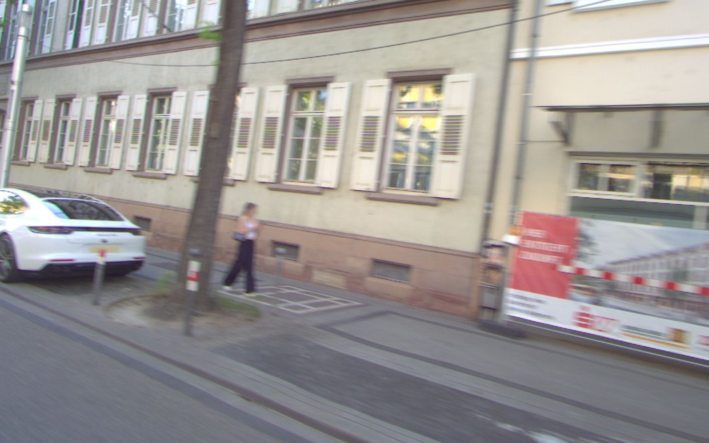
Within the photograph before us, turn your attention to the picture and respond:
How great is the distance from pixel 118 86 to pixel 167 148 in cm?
371

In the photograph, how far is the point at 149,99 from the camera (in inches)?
575

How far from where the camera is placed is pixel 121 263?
753 cm

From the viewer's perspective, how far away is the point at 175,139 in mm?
13591

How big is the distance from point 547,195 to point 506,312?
210 cm

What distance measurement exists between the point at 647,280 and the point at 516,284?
6.20 ft

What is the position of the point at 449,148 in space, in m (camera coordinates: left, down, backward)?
(-1.85, -1.38, -8.98)

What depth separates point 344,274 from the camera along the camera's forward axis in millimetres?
9992

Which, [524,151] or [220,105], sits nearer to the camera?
[220,105]

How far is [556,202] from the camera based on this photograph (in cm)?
791

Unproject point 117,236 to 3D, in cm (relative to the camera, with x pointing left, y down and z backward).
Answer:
(384, 24, -755)

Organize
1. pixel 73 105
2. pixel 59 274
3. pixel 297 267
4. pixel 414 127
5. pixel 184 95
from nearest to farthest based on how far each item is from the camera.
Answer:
pixel 59 274
pixel 414 127
pixel 297 267
pixel 184 95
pixel 73 105

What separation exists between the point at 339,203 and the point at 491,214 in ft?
11.3

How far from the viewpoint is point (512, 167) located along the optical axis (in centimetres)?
835

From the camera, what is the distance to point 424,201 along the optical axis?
9.19 meters

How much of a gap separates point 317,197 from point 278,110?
245 cm

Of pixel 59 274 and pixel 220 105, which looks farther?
pixel 59 274

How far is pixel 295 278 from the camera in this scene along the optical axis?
35.2 ft

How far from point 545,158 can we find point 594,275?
214 centimetres

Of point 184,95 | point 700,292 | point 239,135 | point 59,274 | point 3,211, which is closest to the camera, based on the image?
point 700,292

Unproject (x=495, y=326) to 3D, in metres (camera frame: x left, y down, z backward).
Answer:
(-2.33, 1.66, -7.54)

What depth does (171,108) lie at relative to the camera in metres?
13.8

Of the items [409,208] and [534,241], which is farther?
[409,208]
